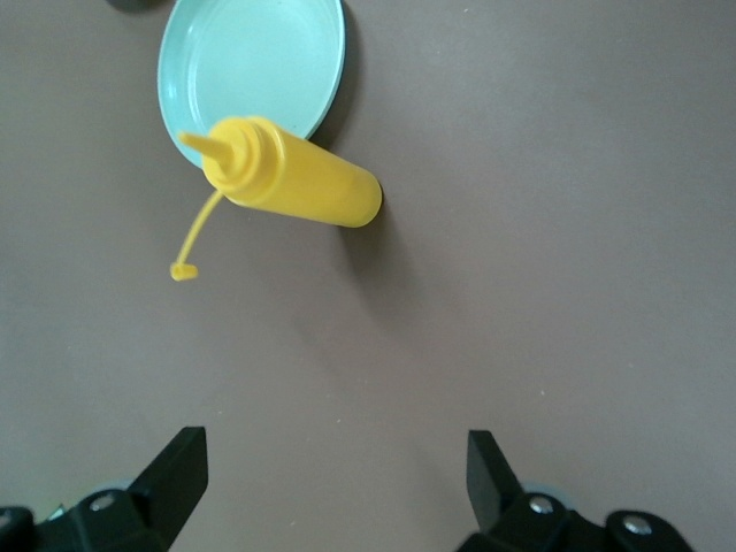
Suppose the plate at 236,58 moved straight down the image without any sideways drift. Would it end up in the right half of the frame? Answer: no
In photo terms, if a rope tied to the plate at 236,58 is pulled leftwards, does the plate at 236,58 move away from the centre or toward the centre? Answer: away from the centre
